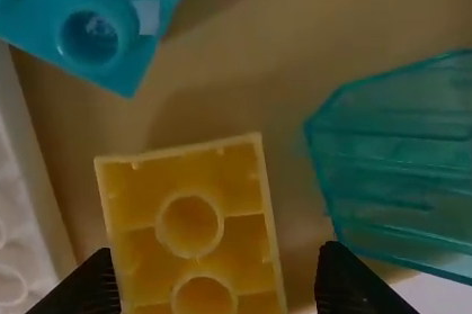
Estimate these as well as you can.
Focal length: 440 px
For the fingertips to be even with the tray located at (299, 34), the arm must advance 1.6 cm.
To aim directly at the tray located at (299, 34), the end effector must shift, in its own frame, up.
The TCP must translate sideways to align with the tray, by 1.6 cm to the right.
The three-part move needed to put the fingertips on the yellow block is 0.4 cm to the left, 1.3 cm up and 0.9 cm back.
